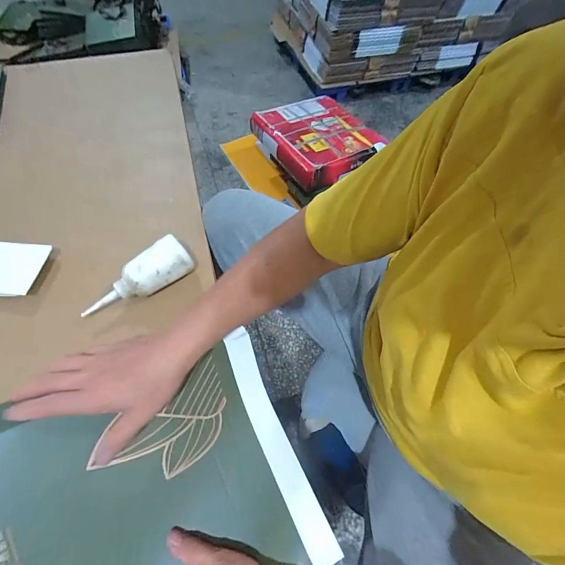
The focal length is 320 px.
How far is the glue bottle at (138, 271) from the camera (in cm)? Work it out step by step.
Endpoints: (80, 316), (185, 247)
Real span: about 18.3 cm
Span in pixels = sqrt((185 - 80)^2 + (316 - 247)^2) = 126 px
Depth = focal length * real span / span in pixels = 320 * 18.3 / 126 = 46.5 cm
